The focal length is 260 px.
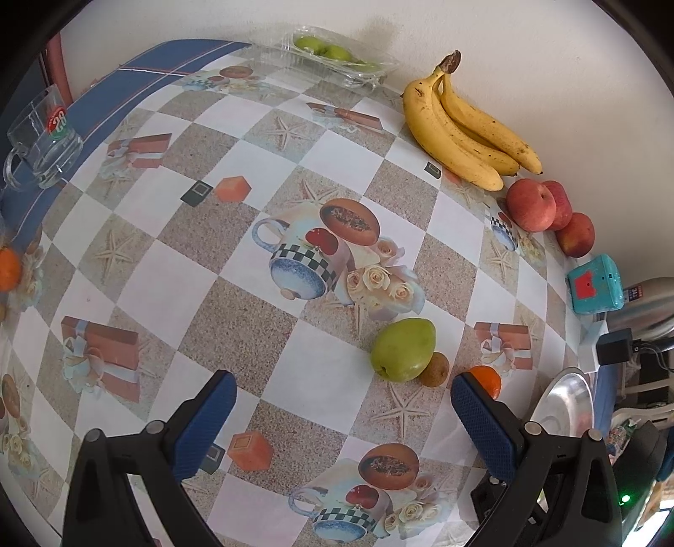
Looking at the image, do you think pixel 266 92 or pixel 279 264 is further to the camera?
pixel 266 92

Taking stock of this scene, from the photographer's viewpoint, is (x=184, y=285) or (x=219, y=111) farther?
(x=219, y=111)

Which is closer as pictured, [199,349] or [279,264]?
[199,349]

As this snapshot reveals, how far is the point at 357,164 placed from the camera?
0.228m

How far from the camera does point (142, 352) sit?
140 millimetres

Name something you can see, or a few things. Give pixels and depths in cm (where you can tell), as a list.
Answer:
- glass mug [44,139]
- pear [403,349]: 15.7 cm

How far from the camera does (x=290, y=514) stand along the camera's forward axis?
135mm

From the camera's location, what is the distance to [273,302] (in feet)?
0.582

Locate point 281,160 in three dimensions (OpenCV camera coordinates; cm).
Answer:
(-5.5, -12.4, 20.8)

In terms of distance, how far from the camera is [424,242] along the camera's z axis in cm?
22.4

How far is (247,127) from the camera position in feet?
0.682

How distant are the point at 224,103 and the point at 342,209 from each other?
19.5 centimetres

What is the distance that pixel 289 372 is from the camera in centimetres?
16.8

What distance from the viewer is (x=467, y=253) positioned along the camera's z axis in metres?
0.235

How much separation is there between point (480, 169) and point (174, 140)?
336 millimetres

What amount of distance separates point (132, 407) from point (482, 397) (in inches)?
8.35

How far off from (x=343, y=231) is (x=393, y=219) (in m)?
0.051

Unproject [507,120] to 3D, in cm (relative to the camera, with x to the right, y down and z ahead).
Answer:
(25.7, -27.2, 26.9)
